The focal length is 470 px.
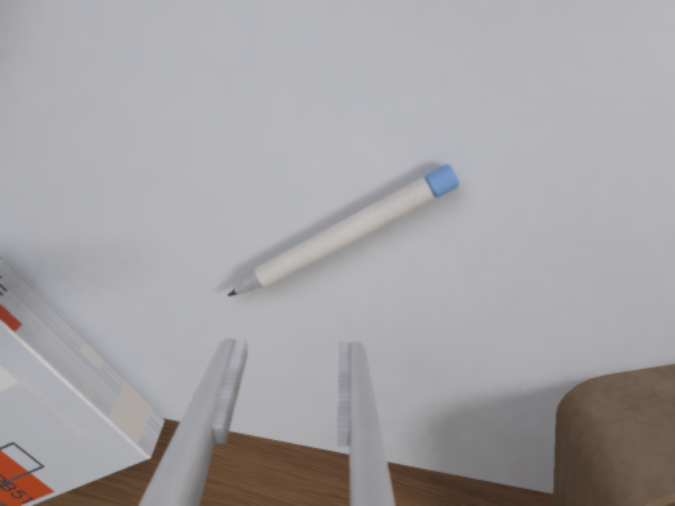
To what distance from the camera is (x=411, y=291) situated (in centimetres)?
18.6

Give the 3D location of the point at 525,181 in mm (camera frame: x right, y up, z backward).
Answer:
(65, 25, -165)

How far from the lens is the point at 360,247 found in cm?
17.6

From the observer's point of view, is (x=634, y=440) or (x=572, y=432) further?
(x=572, y=432)

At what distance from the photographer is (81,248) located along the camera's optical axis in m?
0.17

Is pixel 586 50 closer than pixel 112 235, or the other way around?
pixel 586 50

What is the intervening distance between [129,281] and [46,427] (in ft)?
0.23

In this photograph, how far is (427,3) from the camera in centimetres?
13.8

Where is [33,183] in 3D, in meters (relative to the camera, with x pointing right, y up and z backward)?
(-0.104, 0.024, -0.162)

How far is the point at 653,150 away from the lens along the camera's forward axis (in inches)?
6.31

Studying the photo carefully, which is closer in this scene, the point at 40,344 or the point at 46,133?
the point at 46,133

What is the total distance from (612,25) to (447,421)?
0.556 feet

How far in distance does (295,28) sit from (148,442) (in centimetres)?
17.3

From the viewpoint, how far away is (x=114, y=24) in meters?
0.14

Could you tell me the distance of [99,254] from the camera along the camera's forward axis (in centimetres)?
17.6

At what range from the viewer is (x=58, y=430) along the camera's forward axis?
189 mm

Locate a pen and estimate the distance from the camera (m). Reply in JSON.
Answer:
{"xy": [351, 229], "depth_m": 0.163}

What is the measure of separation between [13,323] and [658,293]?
243mm
